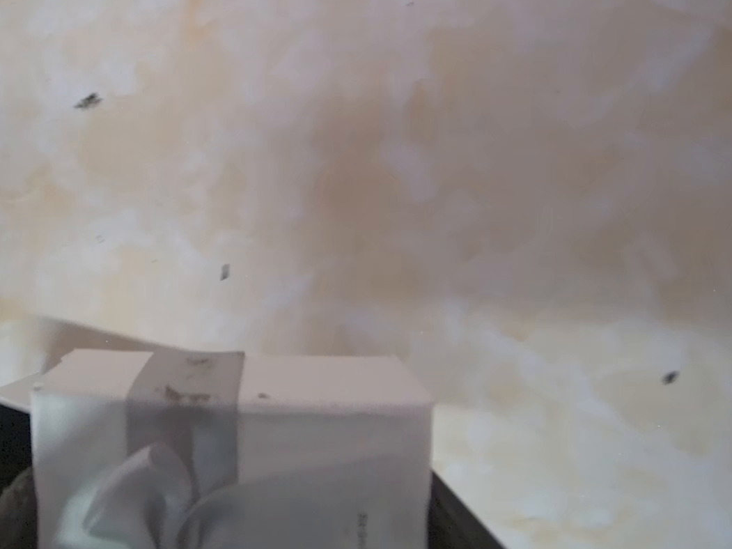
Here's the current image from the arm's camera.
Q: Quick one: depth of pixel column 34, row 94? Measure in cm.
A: 18.2
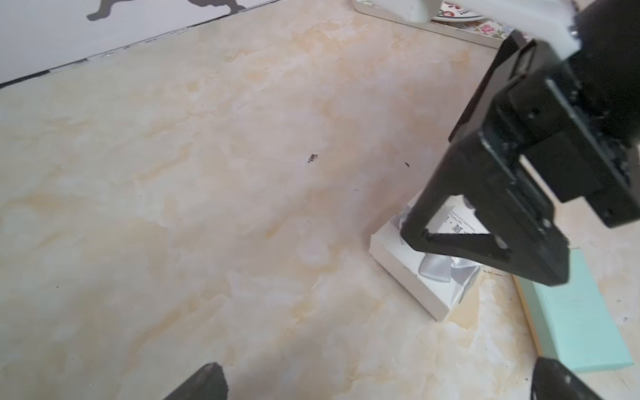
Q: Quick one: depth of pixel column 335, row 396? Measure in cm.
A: 21.6
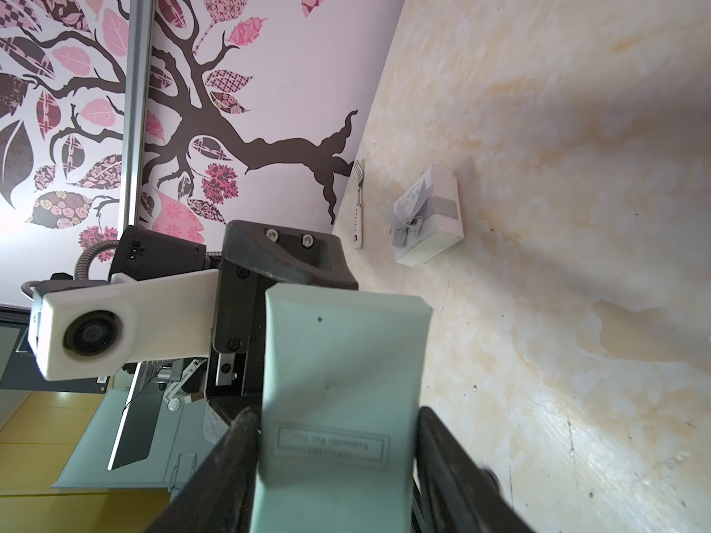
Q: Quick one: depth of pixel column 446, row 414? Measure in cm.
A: 28.2
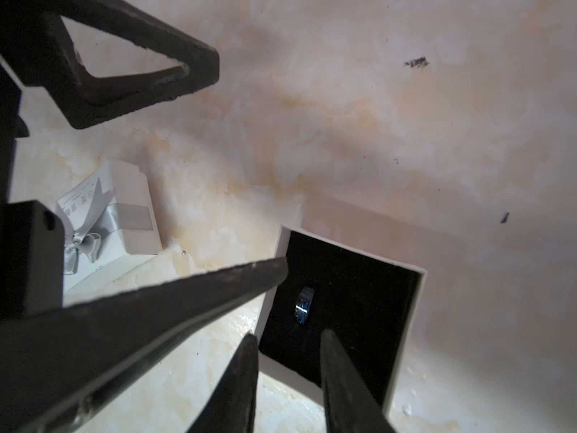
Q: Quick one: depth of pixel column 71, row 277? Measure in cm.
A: 18.4
